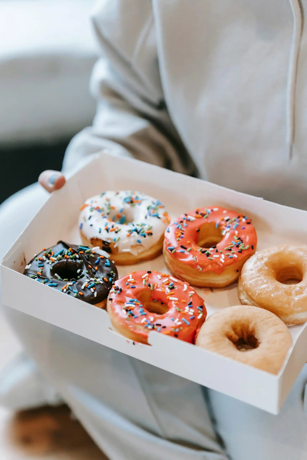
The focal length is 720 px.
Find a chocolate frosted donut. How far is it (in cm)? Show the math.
Pixel: (75, 271)
Endpoints: (31, 260), (113, 282)
Apparent size = sqrt((113 - 31)^2 + (282 - 260)^2) = 85 px
True size ≈ 8.0 cm
Depth = focal length * true size / apparent size = 720 * 8.0 / 85 = 67.8 cm
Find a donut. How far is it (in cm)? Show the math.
Pixel: (154, 306)
Endpoints: (107, 299), (206, 314)
Apparent size = sqrt((206 - 107)^2 + (314 - 299)^2) = 100 px
True size ≈ 8.8 cm
Depth = focal length * true size / apparent size = 720 * 8.8 / 100 = 63.4 cm
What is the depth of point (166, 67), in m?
0.74
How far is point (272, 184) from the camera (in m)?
0.73
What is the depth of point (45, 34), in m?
0.97
